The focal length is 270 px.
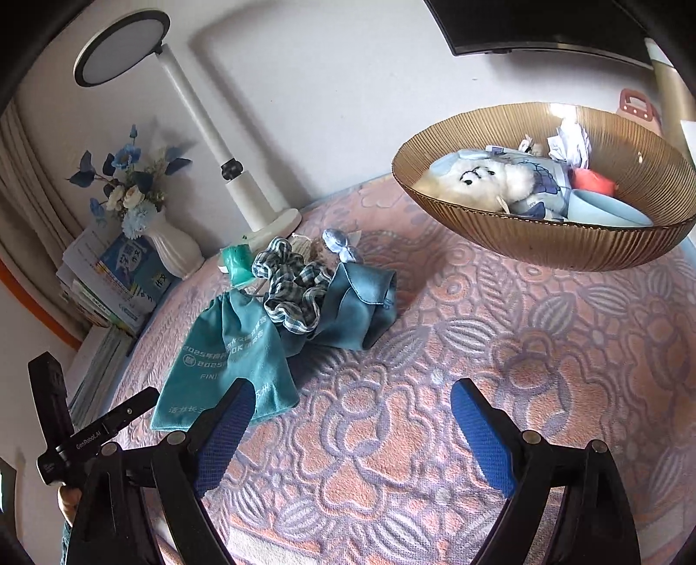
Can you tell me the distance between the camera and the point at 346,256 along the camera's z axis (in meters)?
0.169

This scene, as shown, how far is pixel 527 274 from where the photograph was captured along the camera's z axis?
0.501 ft

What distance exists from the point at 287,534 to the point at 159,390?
27.1 cm

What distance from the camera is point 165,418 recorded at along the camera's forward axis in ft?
0.383

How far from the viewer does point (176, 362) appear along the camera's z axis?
15.4 centimetres

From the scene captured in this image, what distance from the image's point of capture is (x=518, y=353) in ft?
0.410

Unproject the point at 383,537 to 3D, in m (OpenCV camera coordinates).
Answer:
(0.016, 0.110, 0.093)

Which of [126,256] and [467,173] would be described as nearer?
[467,173]

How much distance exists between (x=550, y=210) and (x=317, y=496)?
0.226 meters

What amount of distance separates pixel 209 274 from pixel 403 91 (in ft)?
1.454

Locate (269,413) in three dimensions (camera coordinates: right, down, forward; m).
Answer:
(-0.041, 0.053, 0.123)

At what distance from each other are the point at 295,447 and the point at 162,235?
1.818ft

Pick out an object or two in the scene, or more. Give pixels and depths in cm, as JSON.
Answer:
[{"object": "amber bowl", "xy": [544, 244], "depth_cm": 9.4}, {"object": "teal drawstring pouch", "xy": [226, 361], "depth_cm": 16.4}]

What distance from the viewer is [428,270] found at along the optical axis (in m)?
0.200

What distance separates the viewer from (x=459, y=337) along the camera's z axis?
151 millimetres

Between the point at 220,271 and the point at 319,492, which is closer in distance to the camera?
the point at 319,492

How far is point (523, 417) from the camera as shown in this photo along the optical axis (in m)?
0.103

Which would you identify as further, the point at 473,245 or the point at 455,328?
the point at 473,245
